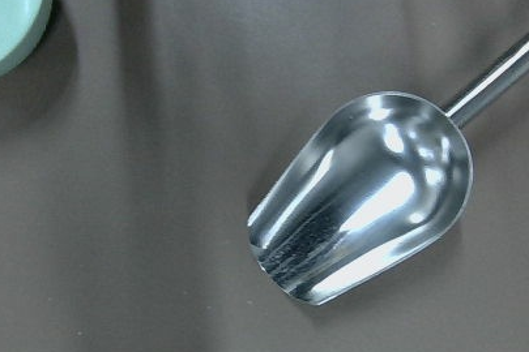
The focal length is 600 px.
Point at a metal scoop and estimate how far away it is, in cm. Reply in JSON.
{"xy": [375, 189], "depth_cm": 37.3}
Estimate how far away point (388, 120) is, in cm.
36.5
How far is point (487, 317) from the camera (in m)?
0.388
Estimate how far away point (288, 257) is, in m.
0.384
